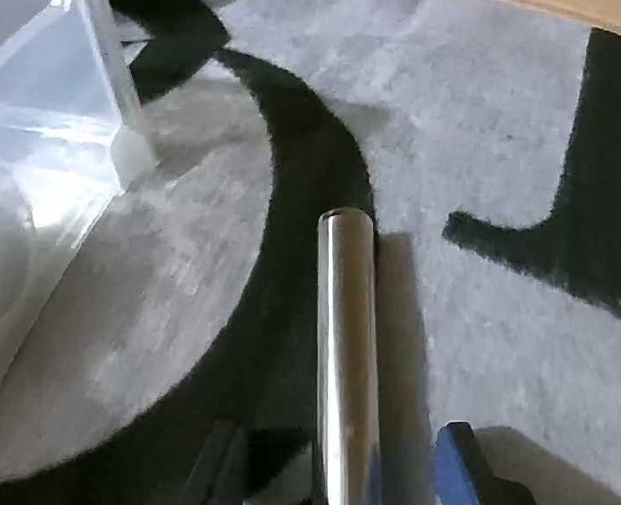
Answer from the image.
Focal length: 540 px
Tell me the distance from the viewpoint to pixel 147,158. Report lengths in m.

0.182 meters from the camera.

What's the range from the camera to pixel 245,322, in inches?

The depth is 5.7 inches.

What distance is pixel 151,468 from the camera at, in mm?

That's 122 millimeters.

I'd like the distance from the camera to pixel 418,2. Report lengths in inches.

The depth is 9.1 inches.

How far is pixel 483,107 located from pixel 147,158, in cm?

12.2 centimeters or so.

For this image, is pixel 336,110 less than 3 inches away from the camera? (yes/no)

No.

